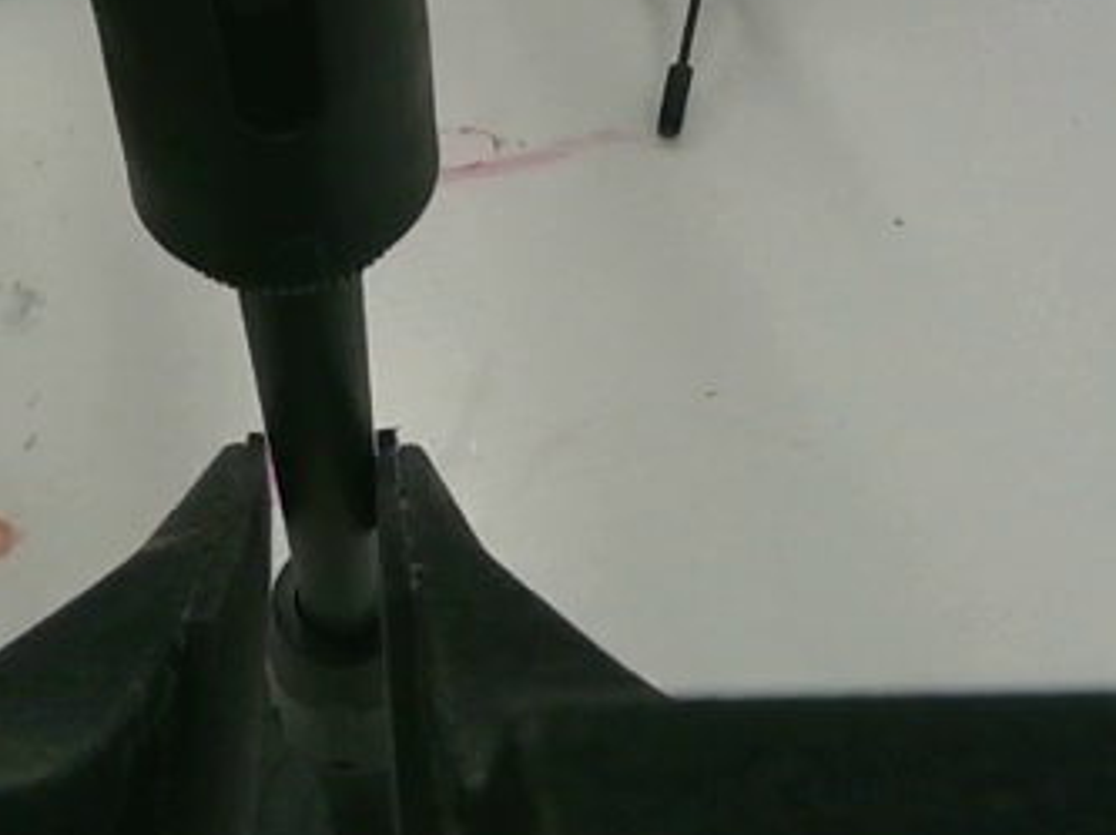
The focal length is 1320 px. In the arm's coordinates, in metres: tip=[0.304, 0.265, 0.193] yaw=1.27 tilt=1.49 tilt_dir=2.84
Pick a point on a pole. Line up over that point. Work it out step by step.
Pole: at (310, 400)
Where the gripper would land: (324, 476)
Gap right in the image ≈ 0.000 m
Gap up in the image ≈ -0.005 m, ignoring height (the point only appears above the landing spot because of the viewpoint)
Image right, in the arm's axes = (cos(yaw), sin(yaw)) = (cos(1.27), sin(1.27)) = (0.296, 0.955)
Image up, in the arm's axes = (-sin(yaw), cos(yaw)) = (-0.955, 0.296)
Move = gap right * image right + gap up * image up = 0.000 * (0.296, 0.955) + (-0.005) * (-0.955, 0.296) = (0.005, -0.001) m
Target = tip + move = (0.304, 0.265) + (0.005, -0.001) = (0.309, 0.264) m
Distance to move = sqrt(0.005^2 + (-0.001)^2) = 0.005 m
Lined up before moving (within 0.02 m)? 0.005 < 0.02, so yes
